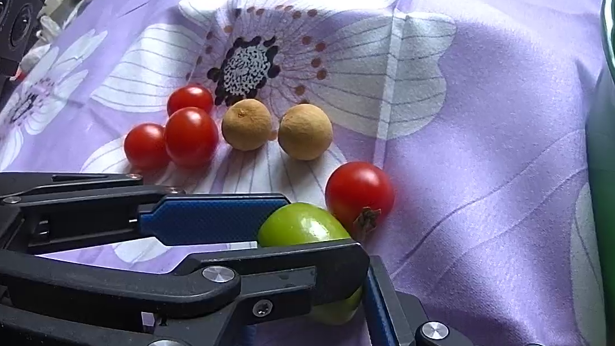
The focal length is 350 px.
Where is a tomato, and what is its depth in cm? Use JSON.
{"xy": [193, 134], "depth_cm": 16.6}
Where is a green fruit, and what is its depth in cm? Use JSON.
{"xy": [300, 223], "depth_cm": 11.6}
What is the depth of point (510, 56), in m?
0.135
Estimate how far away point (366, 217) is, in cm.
12.7
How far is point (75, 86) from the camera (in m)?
0.262
